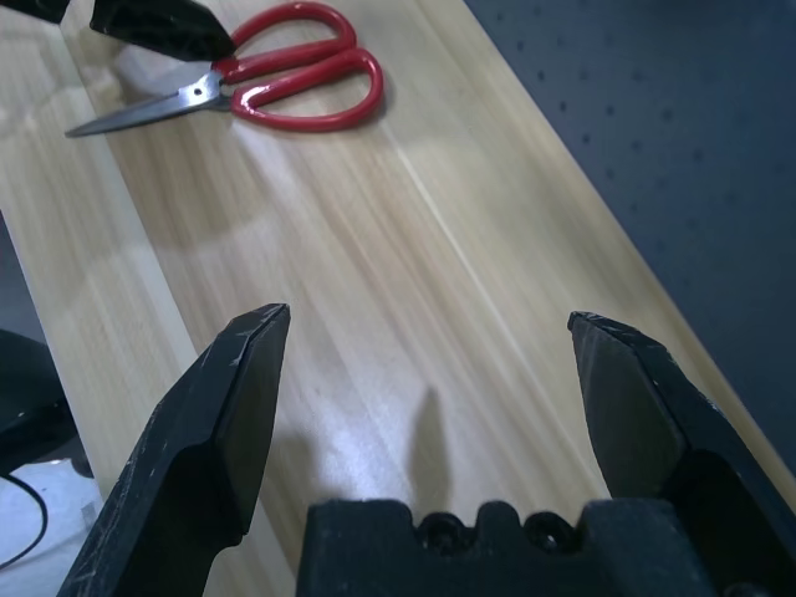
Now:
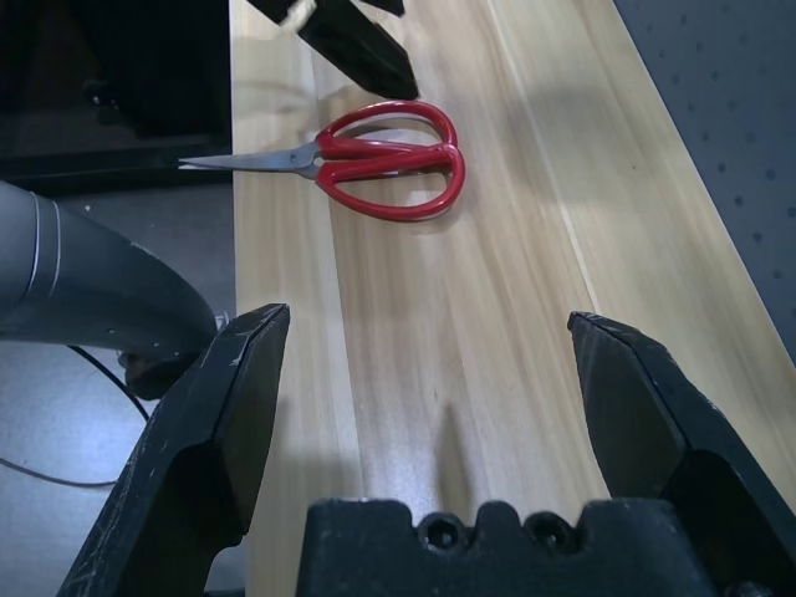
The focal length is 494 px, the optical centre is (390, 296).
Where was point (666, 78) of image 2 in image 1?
out of view
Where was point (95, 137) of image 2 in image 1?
out of view
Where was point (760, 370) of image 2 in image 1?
[615, 267]
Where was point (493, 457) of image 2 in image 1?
[391, 437]
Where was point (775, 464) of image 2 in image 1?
hidden
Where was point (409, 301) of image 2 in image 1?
[260, 298]
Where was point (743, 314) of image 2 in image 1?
[589, 217]
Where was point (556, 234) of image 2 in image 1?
[399, 181]
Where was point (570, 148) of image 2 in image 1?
[391, 83]
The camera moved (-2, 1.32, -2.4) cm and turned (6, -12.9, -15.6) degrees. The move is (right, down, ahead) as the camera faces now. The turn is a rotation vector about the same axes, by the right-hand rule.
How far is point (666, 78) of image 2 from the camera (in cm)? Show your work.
Same point in image 1: out of view, so can't triangulate
Estimated depth ≈ 33.2 cm
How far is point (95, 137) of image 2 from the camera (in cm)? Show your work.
Same point in image 1: out of view, so can't triangulate
Estimated depth ≈ 98.9 cm
